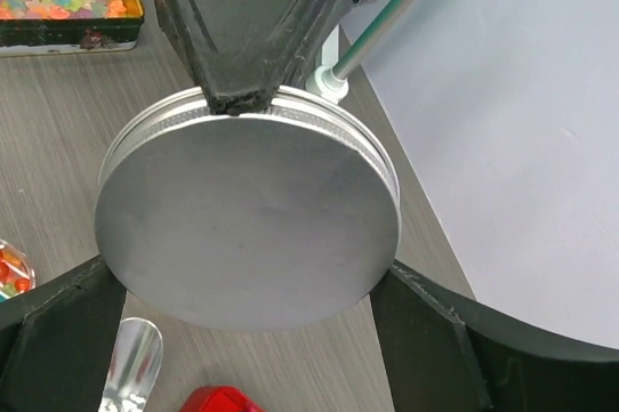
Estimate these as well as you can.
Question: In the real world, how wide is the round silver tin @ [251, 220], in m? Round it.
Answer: I'd estimate 0.08 m.

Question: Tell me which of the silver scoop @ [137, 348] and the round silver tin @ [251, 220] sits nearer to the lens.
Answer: Looks like the round silver tin.

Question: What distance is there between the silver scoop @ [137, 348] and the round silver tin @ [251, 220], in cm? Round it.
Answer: Roughly 36 cm in a straight line.

